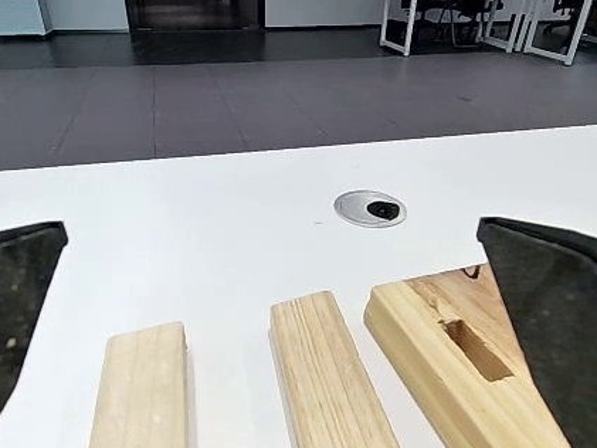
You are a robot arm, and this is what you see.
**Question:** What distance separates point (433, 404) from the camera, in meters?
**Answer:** 0.201m

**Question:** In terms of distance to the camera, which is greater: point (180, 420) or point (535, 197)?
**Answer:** point (535, 197)

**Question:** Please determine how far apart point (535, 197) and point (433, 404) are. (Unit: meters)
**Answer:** 0.290m

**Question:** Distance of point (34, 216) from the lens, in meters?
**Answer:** 0.364m

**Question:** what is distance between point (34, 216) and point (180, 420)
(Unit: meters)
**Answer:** 0.262m

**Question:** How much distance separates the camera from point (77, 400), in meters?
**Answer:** 0.208m

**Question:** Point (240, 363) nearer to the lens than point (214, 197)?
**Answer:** yes

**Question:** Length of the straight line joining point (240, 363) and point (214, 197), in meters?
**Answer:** 0.202m

